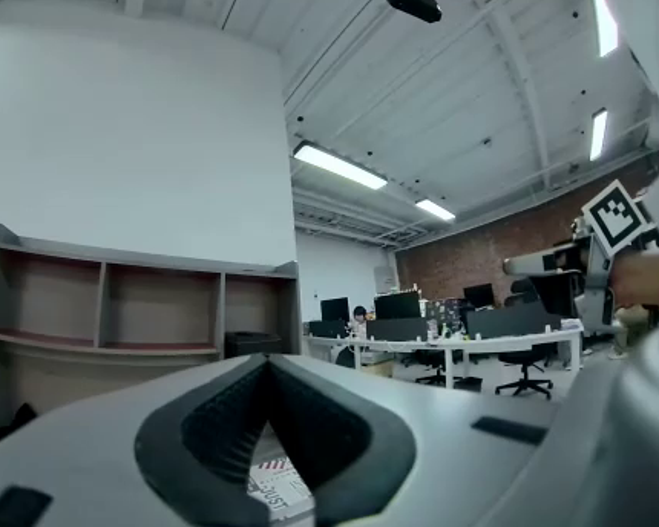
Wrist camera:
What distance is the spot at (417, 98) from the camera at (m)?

~2.029 metres

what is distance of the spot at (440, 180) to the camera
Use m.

~3.734 metres

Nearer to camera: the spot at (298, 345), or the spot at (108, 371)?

The spot at (108, 371)

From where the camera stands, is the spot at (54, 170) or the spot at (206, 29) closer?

The spot at (54, 170)

